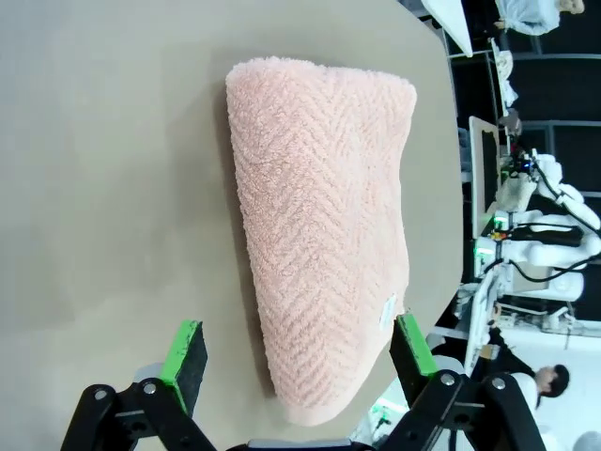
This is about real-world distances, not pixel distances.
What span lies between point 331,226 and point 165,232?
0.101 m

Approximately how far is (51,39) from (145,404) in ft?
0.577

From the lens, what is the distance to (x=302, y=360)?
221 millimetres

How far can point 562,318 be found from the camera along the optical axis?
203.4 cm

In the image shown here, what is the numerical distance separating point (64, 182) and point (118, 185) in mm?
31

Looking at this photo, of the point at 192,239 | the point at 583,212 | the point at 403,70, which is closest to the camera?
the point at 192,239

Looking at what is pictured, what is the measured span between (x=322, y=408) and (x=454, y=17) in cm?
113.4

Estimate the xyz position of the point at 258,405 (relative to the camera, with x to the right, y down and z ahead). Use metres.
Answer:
(-0.034, 0.143, 0.253)

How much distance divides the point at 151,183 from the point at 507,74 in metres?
4.468

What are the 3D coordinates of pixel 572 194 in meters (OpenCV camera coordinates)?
(1.454, -0.195, 1.396)

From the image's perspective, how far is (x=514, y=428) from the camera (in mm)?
70

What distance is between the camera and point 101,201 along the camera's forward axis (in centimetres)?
15.7

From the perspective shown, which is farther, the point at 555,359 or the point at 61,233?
the point at 555,359

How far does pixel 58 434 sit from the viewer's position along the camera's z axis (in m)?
0.129

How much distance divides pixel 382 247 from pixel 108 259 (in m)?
0.207

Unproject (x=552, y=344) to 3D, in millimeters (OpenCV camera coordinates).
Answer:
(3372, 1515, 3472)

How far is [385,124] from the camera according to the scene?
0.859 ft

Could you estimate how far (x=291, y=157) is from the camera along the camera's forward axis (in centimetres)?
19.1

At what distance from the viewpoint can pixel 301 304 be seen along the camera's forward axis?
0.213m

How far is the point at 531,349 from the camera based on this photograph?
11.649 feet

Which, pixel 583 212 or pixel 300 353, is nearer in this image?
pixel 300 353

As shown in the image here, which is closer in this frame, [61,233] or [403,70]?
[61,233]

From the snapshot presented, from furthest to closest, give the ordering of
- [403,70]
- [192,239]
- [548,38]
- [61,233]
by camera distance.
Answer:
[548,38]
[403,70]
[192,239]
[61,233]
